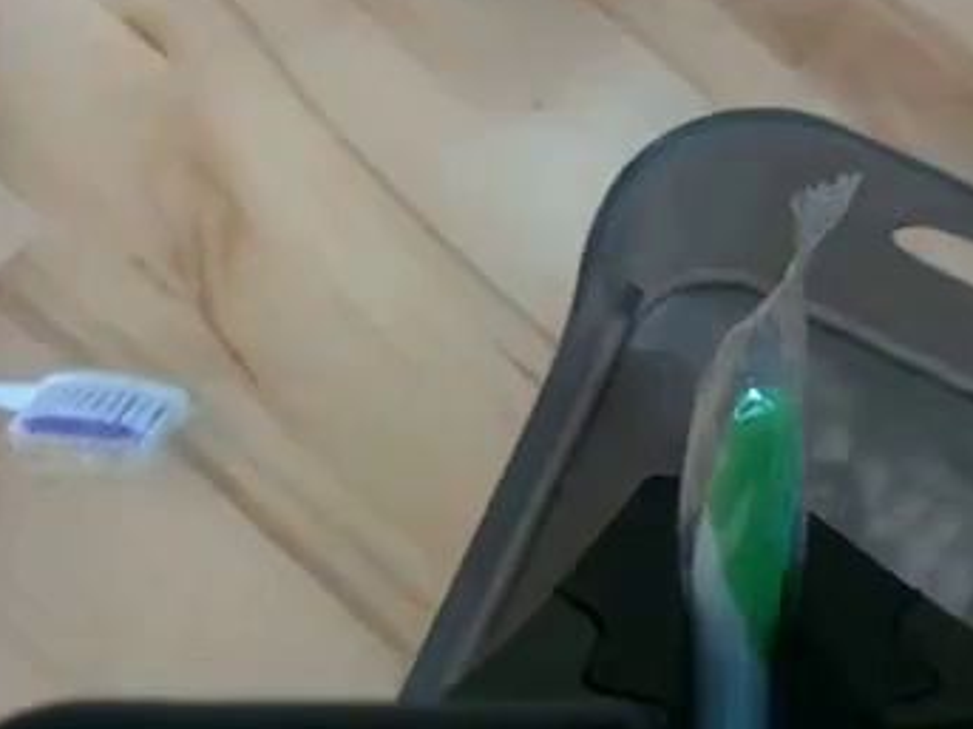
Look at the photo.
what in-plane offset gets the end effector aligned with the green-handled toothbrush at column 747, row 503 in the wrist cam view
right: 0.1cm, up: 1.2cm
